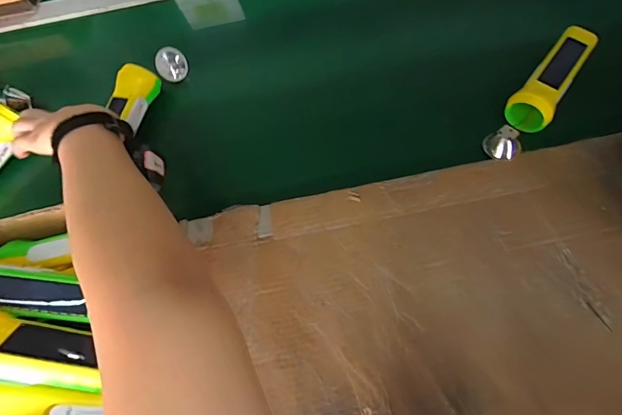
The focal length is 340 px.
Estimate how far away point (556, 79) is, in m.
0.407
